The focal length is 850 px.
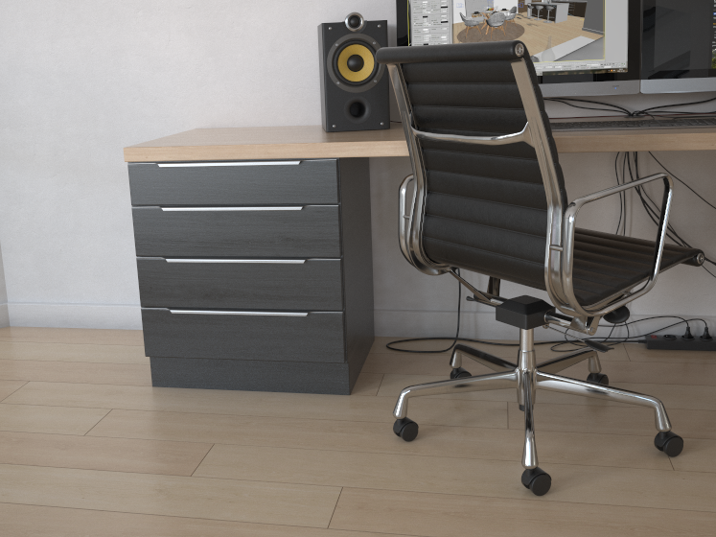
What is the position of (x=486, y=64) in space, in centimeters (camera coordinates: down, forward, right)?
(-44, 183, 27)

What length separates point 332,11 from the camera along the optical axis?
279 cm

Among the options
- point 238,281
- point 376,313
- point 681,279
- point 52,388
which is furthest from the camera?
point 376,313

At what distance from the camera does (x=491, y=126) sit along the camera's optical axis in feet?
6.28

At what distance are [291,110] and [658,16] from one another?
1.18 meters

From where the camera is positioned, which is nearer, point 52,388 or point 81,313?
point 52,388

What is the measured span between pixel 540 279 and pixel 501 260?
0.38ft

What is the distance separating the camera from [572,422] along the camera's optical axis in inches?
90.8

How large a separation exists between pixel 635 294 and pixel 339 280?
799 mm

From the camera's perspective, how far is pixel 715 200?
2.75m

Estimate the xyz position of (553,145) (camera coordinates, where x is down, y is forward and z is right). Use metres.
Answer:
(-0.26, 1.79, 0.41)

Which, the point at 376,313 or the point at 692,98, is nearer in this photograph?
the point at 692,98

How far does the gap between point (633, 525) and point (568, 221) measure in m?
0.64

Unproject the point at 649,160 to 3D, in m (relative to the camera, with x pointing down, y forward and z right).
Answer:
(-0.34, 2.75, 0.92)

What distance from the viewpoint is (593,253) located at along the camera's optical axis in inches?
85.9

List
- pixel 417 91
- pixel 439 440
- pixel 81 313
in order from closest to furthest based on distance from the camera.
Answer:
pixel 417 91 → pixel 439 440 → pixel 81 313

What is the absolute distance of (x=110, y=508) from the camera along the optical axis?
1.92 metres

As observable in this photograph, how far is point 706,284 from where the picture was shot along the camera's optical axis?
2.82 m

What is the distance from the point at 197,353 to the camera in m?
2.52

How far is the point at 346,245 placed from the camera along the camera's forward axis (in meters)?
2.43

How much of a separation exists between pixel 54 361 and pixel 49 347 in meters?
0.17

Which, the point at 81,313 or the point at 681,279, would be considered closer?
the point at 681,279

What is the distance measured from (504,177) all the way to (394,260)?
105 centimetres
